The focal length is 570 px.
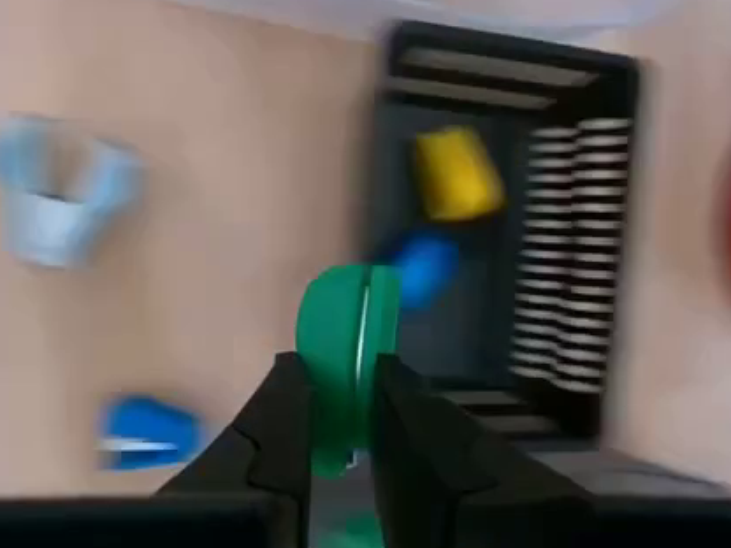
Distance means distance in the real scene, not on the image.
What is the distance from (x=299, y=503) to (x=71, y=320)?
19.0cm

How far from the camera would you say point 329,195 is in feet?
0.822

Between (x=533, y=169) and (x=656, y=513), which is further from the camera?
(x=533, y=169)

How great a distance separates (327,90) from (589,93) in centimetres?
10.8

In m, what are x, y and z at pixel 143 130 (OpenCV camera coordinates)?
(-0.090, -0.058, 0.221)

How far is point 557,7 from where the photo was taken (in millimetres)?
283

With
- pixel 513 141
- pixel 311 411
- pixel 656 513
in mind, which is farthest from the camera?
pixel 513 141

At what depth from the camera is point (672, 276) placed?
32.1 centimetres

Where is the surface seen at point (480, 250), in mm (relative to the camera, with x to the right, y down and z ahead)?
(52, -11, 277)

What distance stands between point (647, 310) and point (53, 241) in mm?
288

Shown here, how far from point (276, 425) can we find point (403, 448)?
0.018 metres

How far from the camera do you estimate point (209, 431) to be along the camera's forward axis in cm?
24.0

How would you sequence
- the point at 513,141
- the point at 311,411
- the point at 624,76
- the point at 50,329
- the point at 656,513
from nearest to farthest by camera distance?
the point at 656,513, the point at 311,411, the point at 50,329, the point at 624,76, the point at 513,141

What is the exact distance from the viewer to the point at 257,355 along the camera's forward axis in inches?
9.63

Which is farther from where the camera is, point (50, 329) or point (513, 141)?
point (513, 141)

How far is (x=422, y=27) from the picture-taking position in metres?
0.205

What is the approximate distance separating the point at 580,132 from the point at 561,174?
19 millimetres

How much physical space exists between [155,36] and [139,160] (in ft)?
0.164

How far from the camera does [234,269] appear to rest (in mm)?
238

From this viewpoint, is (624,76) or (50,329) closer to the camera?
(50,329)

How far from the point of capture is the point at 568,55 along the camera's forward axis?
0.739 feet

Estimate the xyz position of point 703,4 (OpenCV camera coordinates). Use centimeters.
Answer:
(16.8, -13.5, 31.3)

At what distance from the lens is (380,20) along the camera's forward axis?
9.95 inches
